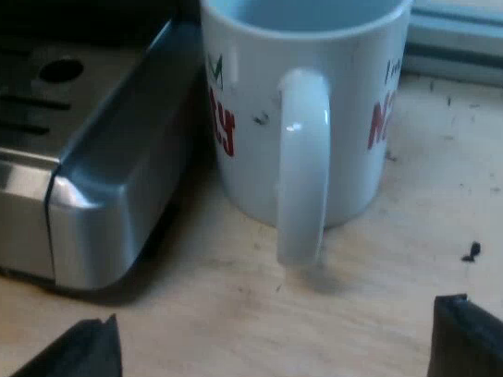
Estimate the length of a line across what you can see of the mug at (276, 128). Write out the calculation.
Physical size ≈ 7.4 cm
Edge pixels: (214, 128), (386, 128)
Size in the image = 386 − 214 = 172 px
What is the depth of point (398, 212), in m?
0.268
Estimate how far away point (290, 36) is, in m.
0.196
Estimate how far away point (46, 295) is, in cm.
23.7
